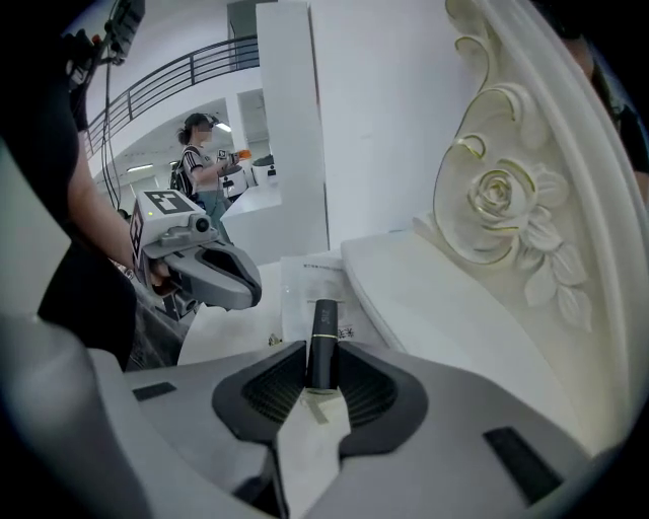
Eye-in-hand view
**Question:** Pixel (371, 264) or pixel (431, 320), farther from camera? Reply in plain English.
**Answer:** Probably pixel (371, 264).

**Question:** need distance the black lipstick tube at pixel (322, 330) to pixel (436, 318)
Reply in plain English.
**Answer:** Somewhere around 10.0 centimetres.

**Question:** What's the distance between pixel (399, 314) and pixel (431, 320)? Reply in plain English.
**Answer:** That's roughly 3.0 centimetres.

